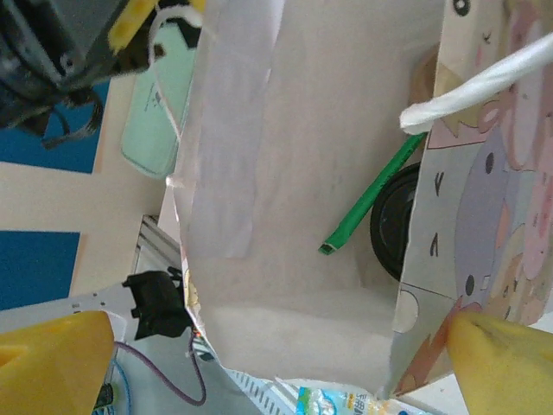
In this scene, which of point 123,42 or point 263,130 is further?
point 263,130

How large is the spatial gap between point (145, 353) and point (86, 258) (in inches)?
9.37

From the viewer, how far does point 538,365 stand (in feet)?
0.212

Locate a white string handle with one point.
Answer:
(484, 82)

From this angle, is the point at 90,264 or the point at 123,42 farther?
the point at 90,264

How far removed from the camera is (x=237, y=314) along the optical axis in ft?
0.542

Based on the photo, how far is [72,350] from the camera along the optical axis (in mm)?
78

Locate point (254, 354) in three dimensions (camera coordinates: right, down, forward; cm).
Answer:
(-0.8, 5.8, 13.4)

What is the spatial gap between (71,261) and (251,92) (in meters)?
0.674

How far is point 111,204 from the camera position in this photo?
2.343ft

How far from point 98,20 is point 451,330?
0.506 feet

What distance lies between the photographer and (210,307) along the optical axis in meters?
0.166

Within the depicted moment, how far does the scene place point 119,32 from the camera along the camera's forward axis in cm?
13.3

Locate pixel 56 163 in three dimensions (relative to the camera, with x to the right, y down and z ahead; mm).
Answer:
(-403, -81, 621)

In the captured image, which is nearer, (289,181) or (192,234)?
(192,234)

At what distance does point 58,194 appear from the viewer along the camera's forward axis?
0.640 m

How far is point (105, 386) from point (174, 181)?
33.10 inches

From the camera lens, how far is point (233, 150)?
18.3 centimetres
